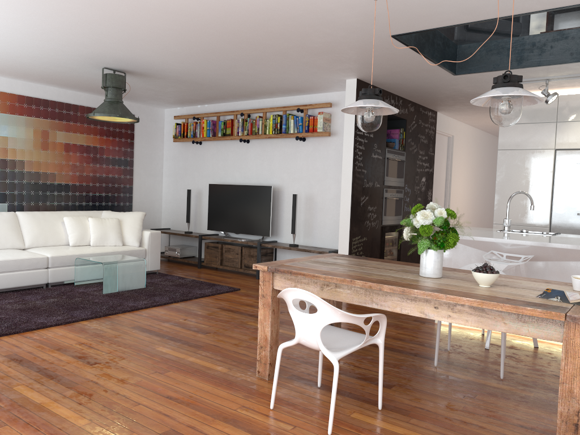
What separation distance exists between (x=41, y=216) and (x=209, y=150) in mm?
2663

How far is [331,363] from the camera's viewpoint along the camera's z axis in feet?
11.7

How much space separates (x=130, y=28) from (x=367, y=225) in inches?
134

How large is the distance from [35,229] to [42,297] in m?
1.22

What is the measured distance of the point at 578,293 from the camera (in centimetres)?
244

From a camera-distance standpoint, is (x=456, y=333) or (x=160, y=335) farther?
(x=456, y=333)

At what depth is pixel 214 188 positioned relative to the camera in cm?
752

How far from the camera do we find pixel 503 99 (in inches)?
105

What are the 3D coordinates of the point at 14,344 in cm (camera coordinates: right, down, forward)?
(-202, 93, 368)

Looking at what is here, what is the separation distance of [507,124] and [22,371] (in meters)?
3.25

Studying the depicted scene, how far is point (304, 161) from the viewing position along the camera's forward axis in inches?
266

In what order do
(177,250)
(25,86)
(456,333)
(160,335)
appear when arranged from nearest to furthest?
(160,335), (456,333), (25,86), (177,250)

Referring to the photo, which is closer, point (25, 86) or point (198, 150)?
point (25, 86)

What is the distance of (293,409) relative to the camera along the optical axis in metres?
2.78

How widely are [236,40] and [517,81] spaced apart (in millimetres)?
2542

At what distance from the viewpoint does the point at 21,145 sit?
261 inches

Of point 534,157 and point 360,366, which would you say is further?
point 534,157

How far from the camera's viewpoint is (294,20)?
3.82m

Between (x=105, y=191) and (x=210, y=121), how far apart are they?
6.34 feet

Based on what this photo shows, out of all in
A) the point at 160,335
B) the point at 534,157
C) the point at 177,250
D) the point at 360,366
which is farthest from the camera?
the point at 177,250

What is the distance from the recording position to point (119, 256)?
19.5 ft

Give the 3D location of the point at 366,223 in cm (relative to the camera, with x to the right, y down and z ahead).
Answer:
(92, 7, 604)

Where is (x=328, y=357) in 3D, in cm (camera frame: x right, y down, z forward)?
(20, 71, 256)
